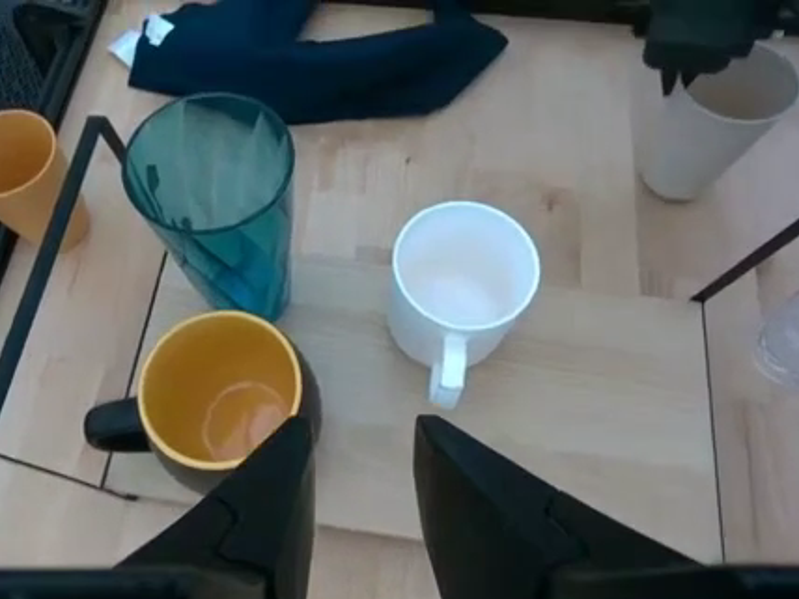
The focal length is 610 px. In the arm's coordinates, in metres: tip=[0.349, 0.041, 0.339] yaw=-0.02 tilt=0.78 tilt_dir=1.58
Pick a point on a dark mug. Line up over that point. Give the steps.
Dark mug: pixel (228, 381)
Where the gripper would land: (340, 573)
Error right in the image: about -0.073 m
Error up in the image: about 0.117 m
Image right, in the arm's axes = (cos(yaw), sin(yaw)) = (cos(-0.02), sin(-0.02)) = (1.000, -0.020)
Image up, in the arm's axes = (-sin(yaw), cos(yaw)) = (0.020, 1.000)
Move = error right * image right + error up * image up = -0.073 * (1.000, -0.020) + 0.117 * (0.020, 1.000) = (-0.071, 0.118) m
Goal = tip + move = (0.349, 0.041) + (-0.071, 0.118) = (0.278, 0.159) m
Distance to move = sqrt((-0.071)^2 + 0.118^2) = 0.138 m
Lined up already (within 0.02 m)? 0.138 >= 0.02, so no
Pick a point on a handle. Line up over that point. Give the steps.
Handle: pixel (112, 430)
Where the gripper would land: (340, 573)
Error right in the image: about -0.126 m
Error up in the image: about 0.066 m
Image right, in the arm's axes = (cos(yaw), sin(yaw)) = (cos(-0.02), sin(-0.02)) = (1.000, -0.020)
Image up, in the arm's axes = (-sin(yaw), cos(yaw)) = (0.020, 1.000)
Move = error right * image right + error up * image up = -0.126 * (1.000, -0.020) + 0.066 * (0.020, 1.000) = (-0.125, 0.069) m
Goal = tip + move = (0.349, 0.041) + (-0.125, 0.069) = (0.224, 0.110) m
Distance to move = sqrt((-0.125)^2 + 0.069^2) = 0.143 m
Lined up already (within 0.02 m)? 0.143 >= 0.02, so no
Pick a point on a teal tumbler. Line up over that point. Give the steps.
Teal tumbler: pixel (208, 157)
Where the gripper would land: (340, 573)
Error right in the image: about -0.078 m
Error up in the image: about 0.225 m
Image right, in the arm's axes = (cos(yaw), sin(yaw)) = (cos(-0.02), sin(-0.02)) = (1.000, -0.020)
Image up, in the arm's axes = (-sin(yaw), cos(yaw)) = (0.020, 1.000)
Move = error right * image right + error up * image up = -0.078 * (1.000, -0.020) + 0.225 * (0.020, 1.000) = (-0.073, 0.227) m
Goal = tip + move = (0.349, 0.041) + (-0.073, 0.227) = (0.276, 0.268) m
Distance to move = sqrt((-0.073)^2 + 0.227^2) = 0.238 m
Lined up already (within 0.02 m)? 0.238 >= 0.02, so no
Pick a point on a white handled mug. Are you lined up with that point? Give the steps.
White handled mug: pixel (465, 254)
Where the gripper would land: (340, 573)
Error right in the image: about 0.079 m
Error up in the image: about 0.174 m
Image right, in the arm's axes = (cos(yaw), sin(yaw)) = (cos(-0.02), sin(-0.02)) = (1.000, -0.020)
Image up, in the arm's axes = (-sin(yaw), cos(yaw)) = (0.020, 1.000)
Move = error right * image right + error up * image up = 0.079 * (1.000, -0.020) + 0.174 * (0.020, 1.000) = (0.082, 0.172) m
Goal = tip + move = (0.349, 0.041) + (0.082, 0.172) = (0.431, 0.213) m
Distance to move = sqrt(0.082^2 + 0.172^2) = 0.191 m
Lined up (within 0.02 m)? 0.191 >= 0.02, so no
